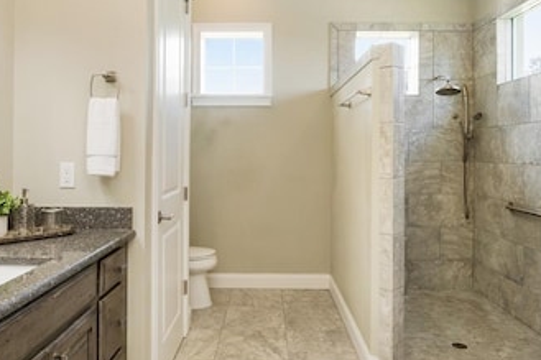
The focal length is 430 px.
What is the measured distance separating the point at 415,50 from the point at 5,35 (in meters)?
3.20

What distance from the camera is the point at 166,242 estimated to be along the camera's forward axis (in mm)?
2377

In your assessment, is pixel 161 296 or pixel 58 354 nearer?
pixel 58 354

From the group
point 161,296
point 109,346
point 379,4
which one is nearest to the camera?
point 109,346

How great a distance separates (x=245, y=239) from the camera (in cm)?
390

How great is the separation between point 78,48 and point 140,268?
106 centimetres

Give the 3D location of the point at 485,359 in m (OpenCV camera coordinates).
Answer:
(1.30, 1.07, 2.68)

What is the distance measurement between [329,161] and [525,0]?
1.91 m

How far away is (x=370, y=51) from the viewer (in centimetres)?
231

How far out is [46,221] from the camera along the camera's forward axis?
6.30 feet

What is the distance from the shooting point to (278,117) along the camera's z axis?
381 cm

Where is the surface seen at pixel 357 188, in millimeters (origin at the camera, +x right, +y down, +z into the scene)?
(558, 44, 2762)

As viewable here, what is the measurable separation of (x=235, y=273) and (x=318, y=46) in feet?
7.11

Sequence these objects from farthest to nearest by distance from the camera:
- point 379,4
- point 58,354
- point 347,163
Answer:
point 379,4 > point 347,163 > point 58,354

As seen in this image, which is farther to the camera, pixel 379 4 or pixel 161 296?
pixel 379 4

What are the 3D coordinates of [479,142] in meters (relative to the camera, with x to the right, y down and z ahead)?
(1.80, -0.34, 3.69)

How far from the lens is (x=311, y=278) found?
154 inches

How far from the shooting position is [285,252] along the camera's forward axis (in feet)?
12.8

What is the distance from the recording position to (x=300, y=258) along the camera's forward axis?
12.8ft

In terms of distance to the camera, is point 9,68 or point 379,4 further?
point 379,4

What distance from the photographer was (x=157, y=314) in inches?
85.5

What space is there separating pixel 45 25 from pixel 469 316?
340 cm

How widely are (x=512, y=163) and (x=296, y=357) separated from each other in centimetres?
213
